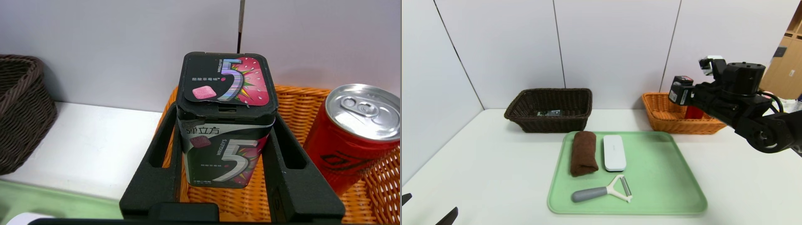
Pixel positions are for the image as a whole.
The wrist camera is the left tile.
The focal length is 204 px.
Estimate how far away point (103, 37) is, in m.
0.271
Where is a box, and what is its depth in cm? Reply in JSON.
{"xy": [225, 125], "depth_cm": 9.1}
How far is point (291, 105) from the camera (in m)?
0.277
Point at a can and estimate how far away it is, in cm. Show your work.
Pixel: (353, 134)
Endpoints: (326, 98), (380, 160)
Size in the image = sqrt((380 - 326)**2 + (160 - 98)**2) = 82 px
Actual size ~ 5.8 cm
Depth = focal length * actual size / size in the image = 204 * 5.8 / 82 = 14.4 cm
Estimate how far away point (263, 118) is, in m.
0.088
